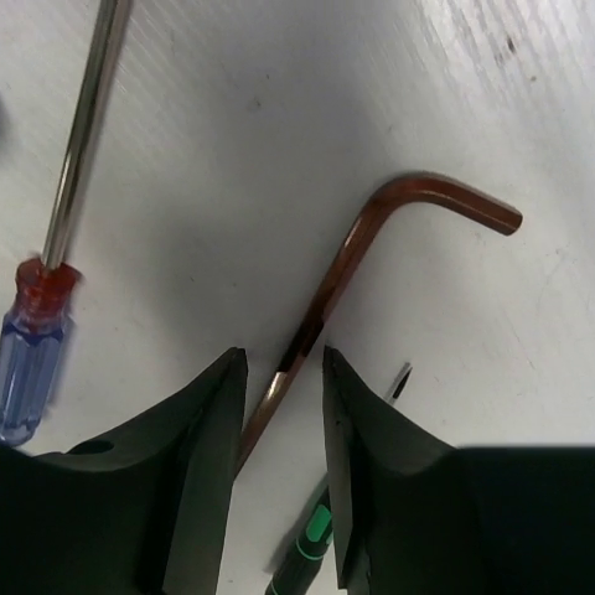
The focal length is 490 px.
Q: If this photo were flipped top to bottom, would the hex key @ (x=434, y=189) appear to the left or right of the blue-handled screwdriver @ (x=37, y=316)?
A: right
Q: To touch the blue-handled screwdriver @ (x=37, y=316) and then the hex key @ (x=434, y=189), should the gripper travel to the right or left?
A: right
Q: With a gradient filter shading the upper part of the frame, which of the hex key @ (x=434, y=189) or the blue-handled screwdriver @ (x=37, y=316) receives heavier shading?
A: the hex key
